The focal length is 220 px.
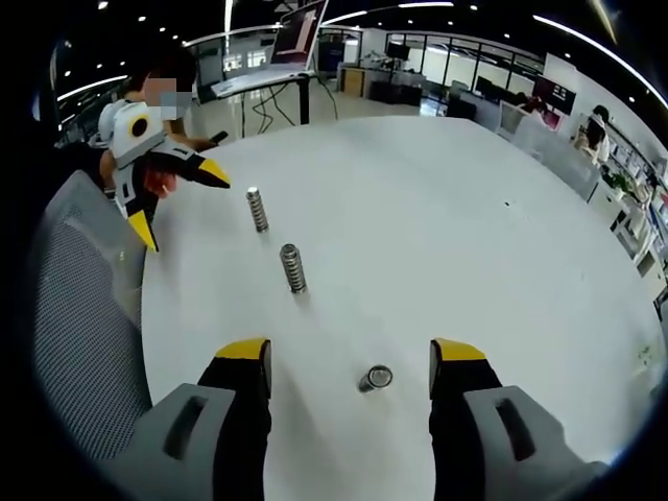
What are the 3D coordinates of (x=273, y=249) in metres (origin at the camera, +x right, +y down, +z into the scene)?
(-0.076, 0.002, 0.240)

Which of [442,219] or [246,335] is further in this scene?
[442,219]

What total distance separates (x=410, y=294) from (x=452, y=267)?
0.067 metres

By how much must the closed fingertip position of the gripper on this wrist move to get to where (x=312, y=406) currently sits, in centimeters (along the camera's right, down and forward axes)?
(-2.6, 5.8, 0.9)

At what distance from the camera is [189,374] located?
13.8 centimetres

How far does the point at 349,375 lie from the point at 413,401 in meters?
0.057

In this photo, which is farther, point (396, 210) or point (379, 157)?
point (379, 157)

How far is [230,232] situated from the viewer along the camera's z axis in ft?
0.848

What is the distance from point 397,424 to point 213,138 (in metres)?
0.892

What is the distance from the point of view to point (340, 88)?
369.9 cm

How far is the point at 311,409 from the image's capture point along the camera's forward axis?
0.133m

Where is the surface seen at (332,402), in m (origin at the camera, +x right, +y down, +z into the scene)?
(-0.007, 0.117, 0.138)

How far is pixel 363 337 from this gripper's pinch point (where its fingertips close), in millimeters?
54

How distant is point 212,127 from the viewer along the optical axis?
7.730 ft

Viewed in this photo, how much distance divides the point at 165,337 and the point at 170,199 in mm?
278

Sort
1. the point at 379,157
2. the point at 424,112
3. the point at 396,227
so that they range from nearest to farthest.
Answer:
1. the point at 396,227
2. the point at 379,157
3. the point at 424,112

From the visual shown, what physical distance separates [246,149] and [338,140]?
0.212 meters

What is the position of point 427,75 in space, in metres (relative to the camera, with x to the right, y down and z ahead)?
(1.810, -3.666, 3.385)

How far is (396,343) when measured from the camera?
0.172 m

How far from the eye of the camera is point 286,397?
0.138 meters

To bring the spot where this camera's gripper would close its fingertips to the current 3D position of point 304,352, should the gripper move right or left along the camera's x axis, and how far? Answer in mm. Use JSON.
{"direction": "left", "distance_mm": 35}

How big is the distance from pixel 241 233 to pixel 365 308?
6.92 inches

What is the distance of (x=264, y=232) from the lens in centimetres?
25.8

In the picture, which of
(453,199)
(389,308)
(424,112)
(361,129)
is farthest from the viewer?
(424,112)

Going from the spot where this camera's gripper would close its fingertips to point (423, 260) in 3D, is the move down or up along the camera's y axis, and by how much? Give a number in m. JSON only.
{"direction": "up", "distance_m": 0.048}

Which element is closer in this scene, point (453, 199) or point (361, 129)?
point (453, 199)

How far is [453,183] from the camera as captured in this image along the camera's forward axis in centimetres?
36.0
